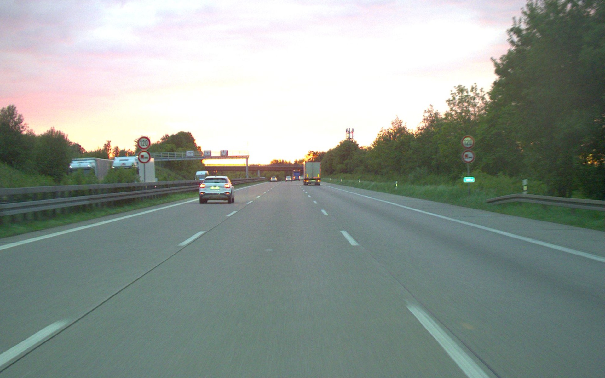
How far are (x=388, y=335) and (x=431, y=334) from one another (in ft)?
1.41

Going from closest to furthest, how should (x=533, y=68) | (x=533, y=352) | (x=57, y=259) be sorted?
(x=533, y=352) < (x=57, y=259) < (x=533, y=68)

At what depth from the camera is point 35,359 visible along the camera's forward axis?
9.05 meters

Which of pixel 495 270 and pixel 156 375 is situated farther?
pixel 495 270

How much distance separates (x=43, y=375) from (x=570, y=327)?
5.38 metres

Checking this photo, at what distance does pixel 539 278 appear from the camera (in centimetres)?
1601

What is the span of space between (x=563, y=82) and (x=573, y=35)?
9.54 feet

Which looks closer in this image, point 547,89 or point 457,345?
point 457,345

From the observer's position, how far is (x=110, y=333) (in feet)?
34.4

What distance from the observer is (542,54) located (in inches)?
1956

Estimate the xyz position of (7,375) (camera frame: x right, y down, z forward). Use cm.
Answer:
(-225, 145, 829)

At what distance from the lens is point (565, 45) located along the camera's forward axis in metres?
48.9

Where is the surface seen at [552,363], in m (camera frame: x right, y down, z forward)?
(2.07, 1.45, 8.87)

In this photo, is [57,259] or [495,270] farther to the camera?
[57,259]

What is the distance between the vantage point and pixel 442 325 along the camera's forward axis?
11077mm

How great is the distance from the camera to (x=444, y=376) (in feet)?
27.0

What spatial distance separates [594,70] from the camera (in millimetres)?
46878

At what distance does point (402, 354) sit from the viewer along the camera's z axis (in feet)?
30.5

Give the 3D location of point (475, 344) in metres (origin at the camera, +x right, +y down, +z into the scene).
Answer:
(1.60, 1.45, 9.88)

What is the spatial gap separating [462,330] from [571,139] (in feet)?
133

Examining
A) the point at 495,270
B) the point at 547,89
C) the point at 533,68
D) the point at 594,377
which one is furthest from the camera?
the point at 533,68

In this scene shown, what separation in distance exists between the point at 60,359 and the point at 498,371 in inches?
141

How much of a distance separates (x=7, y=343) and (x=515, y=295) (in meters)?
6.72
